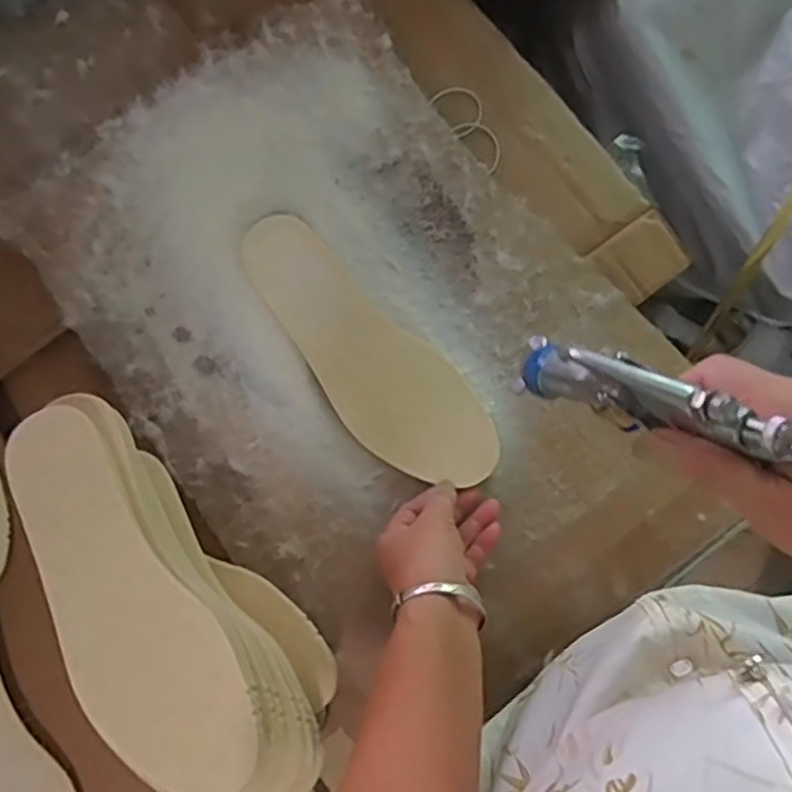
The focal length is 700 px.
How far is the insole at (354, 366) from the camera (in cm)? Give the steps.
Endpoints: (243, 235), (487, 479)
True size ≈ 27.6 cm
Size in pixels = √((487 − 243)² + (479 − 235)²) = 345 px
Distance = focal length × true size / size in pixels = 700 × 27.6 / 345 = 56.0 cm
